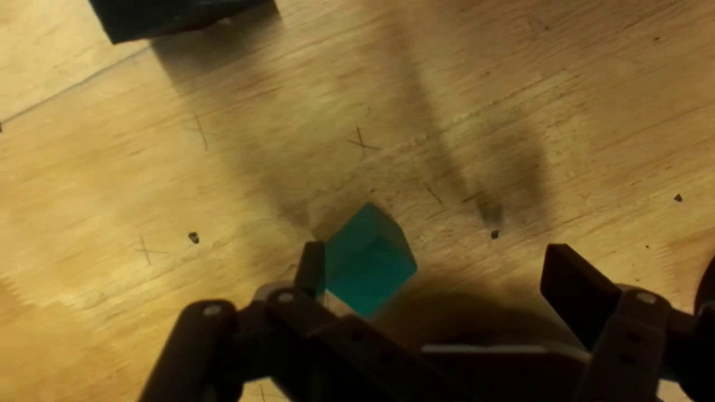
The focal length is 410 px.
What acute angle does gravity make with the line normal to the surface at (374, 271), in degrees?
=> 4
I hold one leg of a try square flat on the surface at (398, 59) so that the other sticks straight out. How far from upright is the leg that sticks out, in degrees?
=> 0
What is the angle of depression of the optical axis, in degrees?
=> 69
